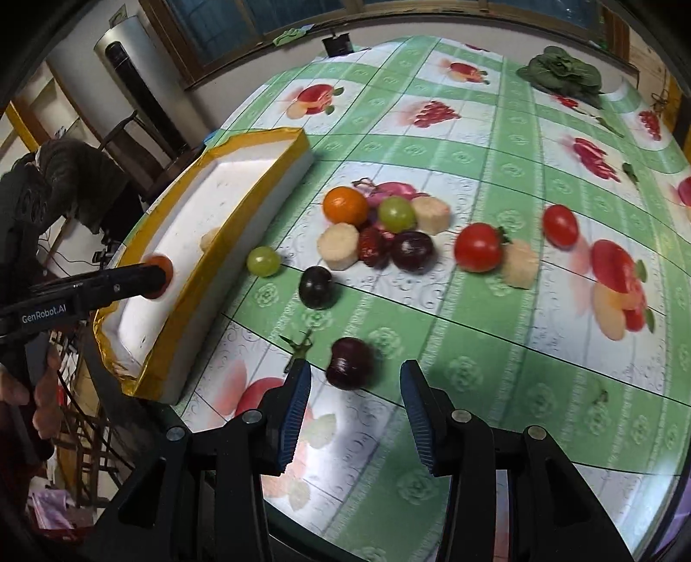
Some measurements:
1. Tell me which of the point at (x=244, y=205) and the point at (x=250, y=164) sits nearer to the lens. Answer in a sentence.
The point at (x=244, y=205) sits closer.
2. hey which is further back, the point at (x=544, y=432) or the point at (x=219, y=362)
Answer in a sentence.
The point at (x=219, y=362) lies farther out.
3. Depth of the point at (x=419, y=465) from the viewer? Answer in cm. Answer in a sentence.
It's roughly 12.1 cm from the lens.
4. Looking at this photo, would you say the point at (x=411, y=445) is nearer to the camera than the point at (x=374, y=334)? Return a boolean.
true
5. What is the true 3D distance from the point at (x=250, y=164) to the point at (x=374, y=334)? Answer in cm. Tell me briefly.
Roughly 28.0 cm.
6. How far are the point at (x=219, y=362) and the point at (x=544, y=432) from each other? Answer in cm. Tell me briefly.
Just about 20.3 cm.
